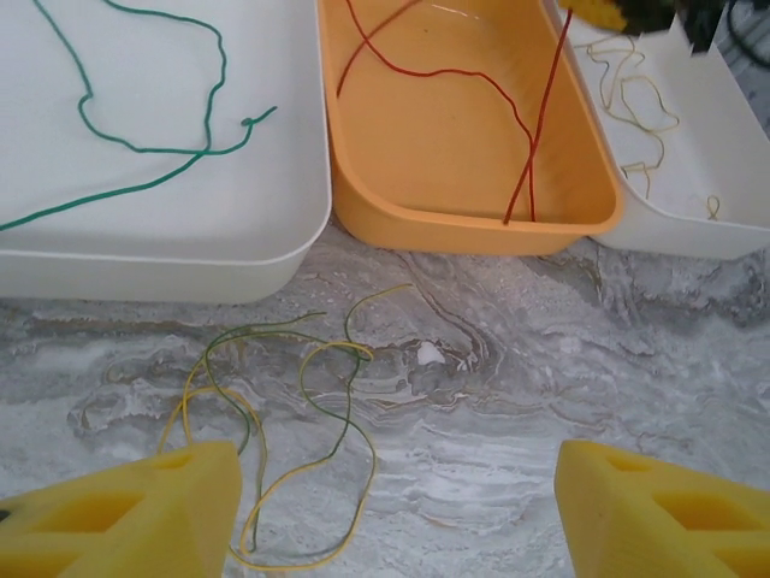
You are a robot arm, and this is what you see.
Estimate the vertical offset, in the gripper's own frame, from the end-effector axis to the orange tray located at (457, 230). Down 1.3 inches
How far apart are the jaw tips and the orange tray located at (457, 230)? About 9.9 inches
